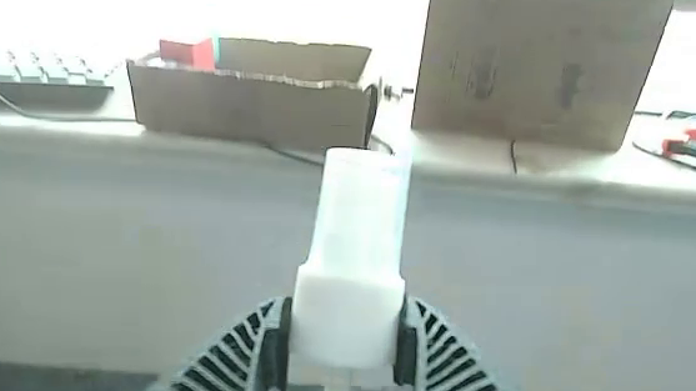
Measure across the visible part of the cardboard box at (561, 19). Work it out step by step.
Actual size: about 17.8 cm
Endpoints: (429, 5), (663, 30)
Size in pixels = sqrt((663 - 429)^2 + (30 - 5)^2) = 235 px
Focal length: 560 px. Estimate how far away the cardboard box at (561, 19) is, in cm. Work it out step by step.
Depth = focal length * actual size / size in pixels = 560 * 17.8 / 235 = 42.4 cm
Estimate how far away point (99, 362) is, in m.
0.570
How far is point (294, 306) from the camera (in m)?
0.122
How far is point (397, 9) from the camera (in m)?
0.842
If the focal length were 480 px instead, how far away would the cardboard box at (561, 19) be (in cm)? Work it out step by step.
Depth = focal length * actual size / size in pixels = 480 * 17.8 / 235 = 36.4 cm
